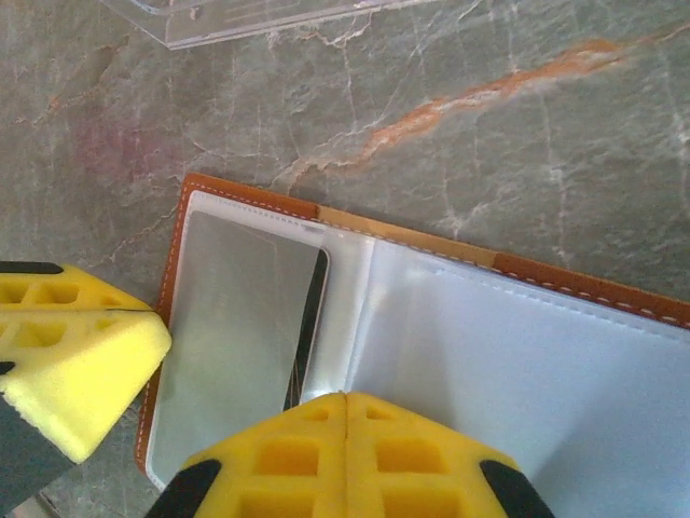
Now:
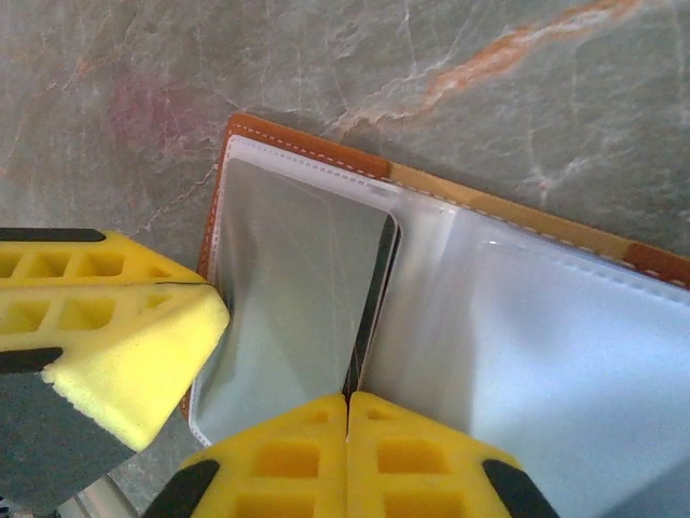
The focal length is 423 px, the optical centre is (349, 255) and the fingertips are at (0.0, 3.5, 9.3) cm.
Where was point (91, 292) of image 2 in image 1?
[44, 317]
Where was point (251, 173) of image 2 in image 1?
[210, 222]
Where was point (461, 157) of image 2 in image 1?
[392, 199]
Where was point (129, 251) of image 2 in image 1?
[84, 283]
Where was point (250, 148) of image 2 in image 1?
[209, 201]
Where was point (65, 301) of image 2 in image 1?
[20, 324]
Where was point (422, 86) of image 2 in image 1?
[361, 140]
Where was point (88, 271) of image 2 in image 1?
[45, 299]
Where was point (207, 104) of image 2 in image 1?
[175, 145]
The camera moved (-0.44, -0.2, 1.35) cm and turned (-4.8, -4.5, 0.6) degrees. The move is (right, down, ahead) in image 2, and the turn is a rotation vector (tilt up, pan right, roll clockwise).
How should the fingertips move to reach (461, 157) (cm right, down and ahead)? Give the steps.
Same point in image 1: (392, 199)
Lens distortion: small
Without the rotation = (392, 199) rotated by (4.8, 4.5, -0.6) degrees = (426, 161)
Shift in x = 426 - 461 = -35 px
Pixels from centre = 426 - 349 = 77 px
Depth = (focal length × move right - pixels from centre × move ahead) / shift = (423 × (-0.44) - 77 × 1.35) / (-35) = (-186.12 - 103.95) / (-35) = -290.07 / (-35) = 8.3 cm
Right of the camera = (x - centre x) × depth / focal length = (461 - 349) × 8.3 / 423 = 2.2 cm
Down from the camera = (y - centre y) × depth / focal length = (157 - 255) × 8.3 / 423 = -1.9 cm
From the fingertips = (right, down, depth) - fingertips = (2.2, -1.9, 8.3) - (0.0, 3.5, 9.3) = (2.2, -5.4, -1.0) cm
Between the fingers? no
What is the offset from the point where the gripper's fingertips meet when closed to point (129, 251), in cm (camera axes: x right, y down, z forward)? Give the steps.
Same point in image 1: (84, 283)
Lens distortion: too large to triangulate
Depth ≈ 11.3 cm
Right of the camera = (x - centre x) × depth / focal length = (129 - 349) × 11.3 / 423 = -5.9 cm
Down from the camera = (y - centre y) × depth / focal length = (251 - 255) × 11.3 / 423 = -0.1 cm
From the fingertips = (right, down, depth) - fingertips = (-5.9, -0.1, 11.3) - (0.0, 3.5, 9.3) = (-5.9, -3.6, 2.0) cm
Between the fingers? no
